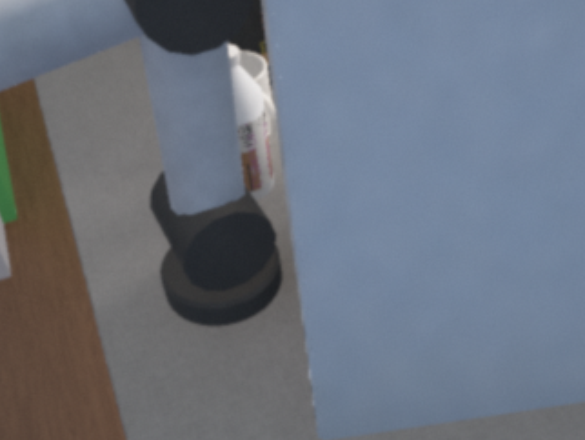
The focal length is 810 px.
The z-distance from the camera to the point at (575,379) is 71.0cm.
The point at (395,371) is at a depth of 67.7cm.
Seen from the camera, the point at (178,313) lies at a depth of 85.0cm.
